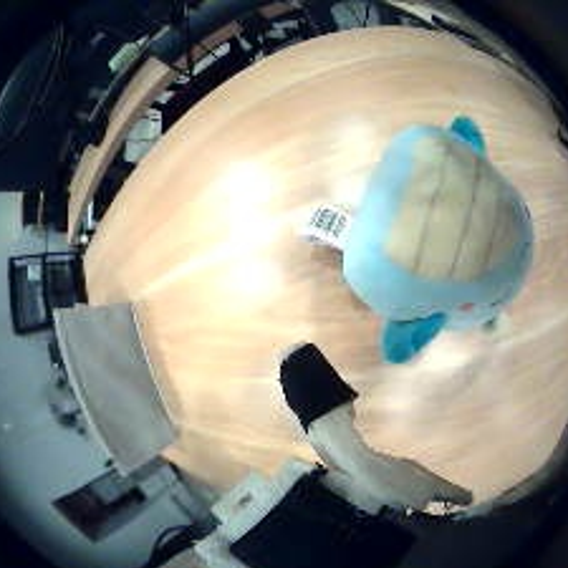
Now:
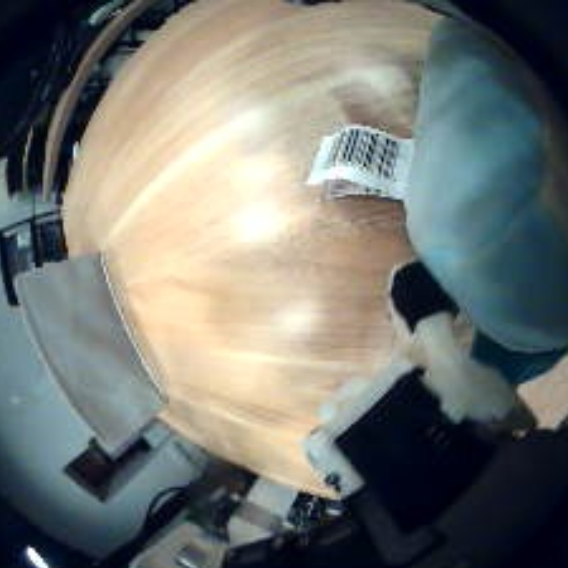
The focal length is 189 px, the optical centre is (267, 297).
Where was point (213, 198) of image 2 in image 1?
[232, 276]
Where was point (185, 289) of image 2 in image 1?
[210, 332]
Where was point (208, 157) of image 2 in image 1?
[229, 251]
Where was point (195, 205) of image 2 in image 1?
[220, 279]
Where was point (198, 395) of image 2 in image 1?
[210, 420]
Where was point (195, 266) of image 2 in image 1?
[219, 317]
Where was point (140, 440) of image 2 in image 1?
[134, 488]
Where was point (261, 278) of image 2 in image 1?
[262, 325]
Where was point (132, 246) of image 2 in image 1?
[166, 300]
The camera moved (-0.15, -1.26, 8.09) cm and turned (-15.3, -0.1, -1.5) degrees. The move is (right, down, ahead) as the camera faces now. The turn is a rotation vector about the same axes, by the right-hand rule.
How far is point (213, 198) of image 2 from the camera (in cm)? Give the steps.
Match in image 1: (232, 276)
Lens distortion: too large to triangulate
Depth by eye ≈ 11.5 cm
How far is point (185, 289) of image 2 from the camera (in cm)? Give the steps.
Match in image 1: (210, 332)
Lens distortion: small
With the camera's turn undone = (210, 332) rotated by (15.3, 0.1, 1.5) degrees = (211, 280)
Parallax in x = 211 − 185 = 26 px
Pixels from centre = 211 − 267 = -56 px
Depth = (focal length × move right − pixels from centre × move ahead) ÷ parallax = (189 × (-0.15) − (-56) × 8.09) ÷ 26 = (-28.35 − (-453.04)) ÷ 26 = 424.69 ÷ 26 = 16.3 cm
